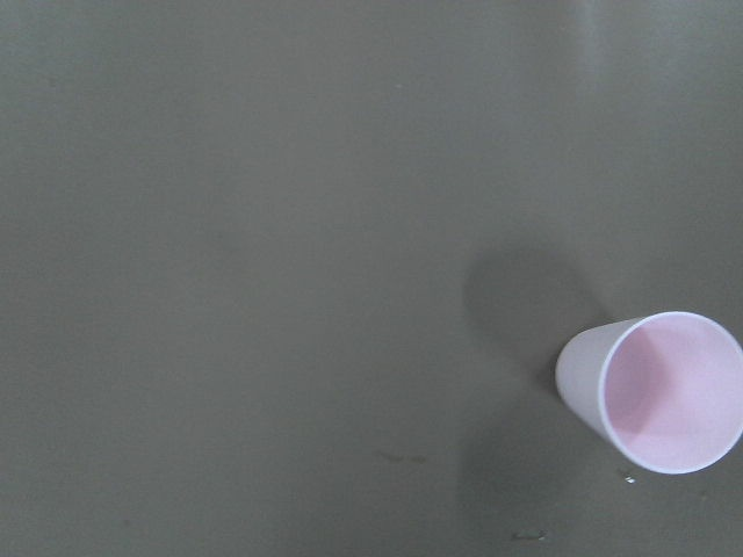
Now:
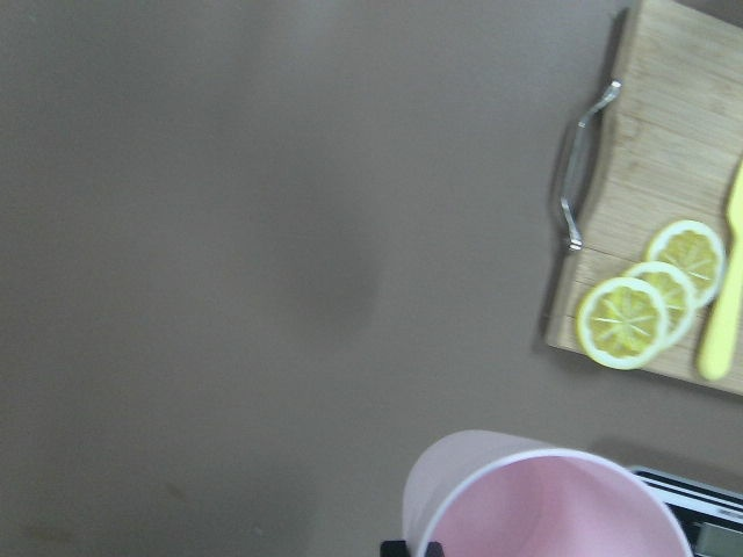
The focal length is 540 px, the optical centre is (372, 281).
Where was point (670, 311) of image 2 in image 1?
out of view
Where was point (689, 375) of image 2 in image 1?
out of view
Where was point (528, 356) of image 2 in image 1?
out of view
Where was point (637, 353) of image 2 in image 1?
out of view
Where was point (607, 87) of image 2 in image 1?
out of view
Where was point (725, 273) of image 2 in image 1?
out of view
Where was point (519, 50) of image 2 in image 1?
out of view
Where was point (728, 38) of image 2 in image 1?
out of view
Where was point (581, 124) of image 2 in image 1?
out of view
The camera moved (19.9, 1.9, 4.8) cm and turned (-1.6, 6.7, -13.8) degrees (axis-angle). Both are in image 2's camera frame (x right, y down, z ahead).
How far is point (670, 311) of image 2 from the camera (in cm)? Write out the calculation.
Match in image 1: out of view, so can't triangulate
Depth by eye ≈ 34.0 cm
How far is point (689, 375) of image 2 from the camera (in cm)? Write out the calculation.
Match in image 1: out of view, so can't triangulate
Depth by eye ≈ 35.1 cm
